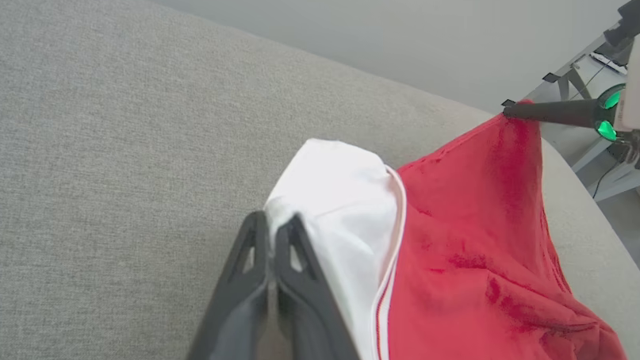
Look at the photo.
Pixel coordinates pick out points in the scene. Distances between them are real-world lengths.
[request] Distance from the spot at (622, 216) to the spot at (140, 175)? Round it.
[reply] That's roughly 209cm.
[request] Calculate the distance from the spot at (576, 285) to the spot at (27, 133). Round it.
[reply] Around 56cm, point to point.
[request] Please report the distance between the lens and the spot at (503, 66). Round it.
[reply] Estimated at 88cm.
